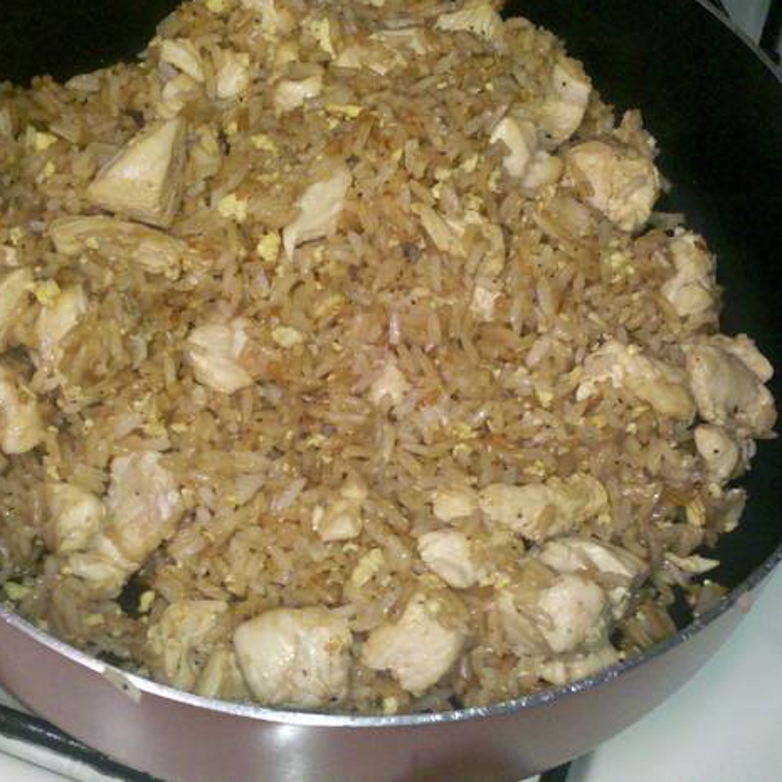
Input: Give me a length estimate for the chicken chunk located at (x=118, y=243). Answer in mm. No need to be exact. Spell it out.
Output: thirty-nine millimetres
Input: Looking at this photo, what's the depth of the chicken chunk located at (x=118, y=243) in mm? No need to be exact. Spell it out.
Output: five hundred thirty-three millimetres
